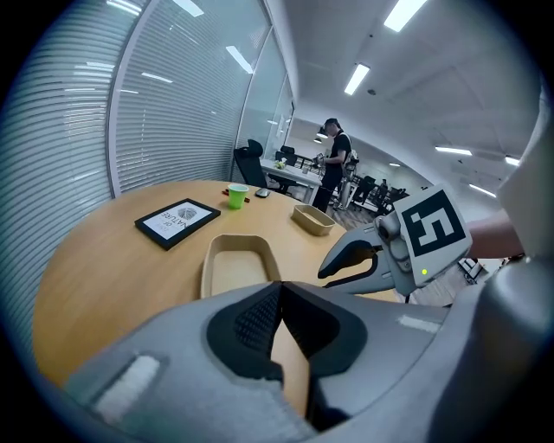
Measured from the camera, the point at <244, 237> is 26.1 cm away.
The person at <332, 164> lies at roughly 161.0 cm from the camera.
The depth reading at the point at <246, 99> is 101.9 cm.
